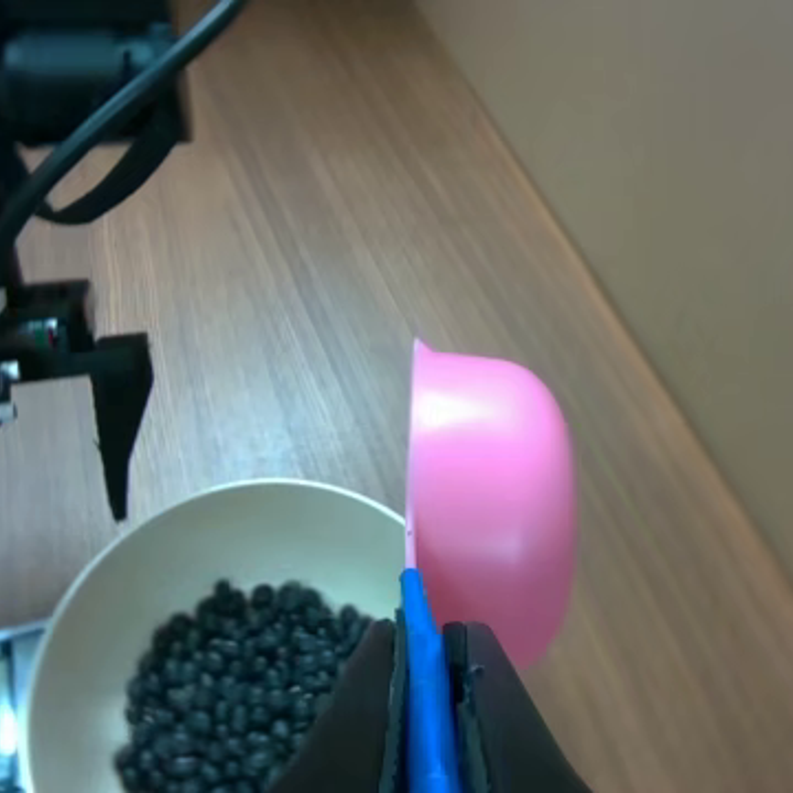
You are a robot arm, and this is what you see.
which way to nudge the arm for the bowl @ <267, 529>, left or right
Should be left.

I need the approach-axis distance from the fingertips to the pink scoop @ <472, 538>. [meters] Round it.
It's 0.03 meters.

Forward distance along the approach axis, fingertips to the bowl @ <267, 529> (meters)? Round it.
That'd be 0.20 meters.

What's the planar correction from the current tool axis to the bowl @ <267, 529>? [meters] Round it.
It's 0.08 meters to the left and 0.12 meters down.

